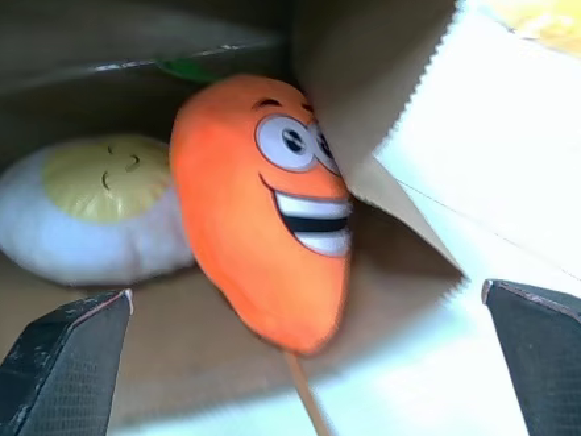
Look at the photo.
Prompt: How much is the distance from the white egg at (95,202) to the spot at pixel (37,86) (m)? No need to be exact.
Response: 0.06 m.

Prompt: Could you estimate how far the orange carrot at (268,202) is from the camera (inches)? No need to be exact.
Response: 7 in.

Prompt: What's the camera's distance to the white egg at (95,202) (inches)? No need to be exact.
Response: 7 in.

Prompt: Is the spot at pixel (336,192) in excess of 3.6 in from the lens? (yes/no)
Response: Yes.

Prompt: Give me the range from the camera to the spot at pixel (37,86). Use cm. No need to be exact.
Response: 21 cm.

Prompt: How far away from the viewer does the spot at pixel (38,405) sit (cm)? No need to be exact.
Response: 6 cm.

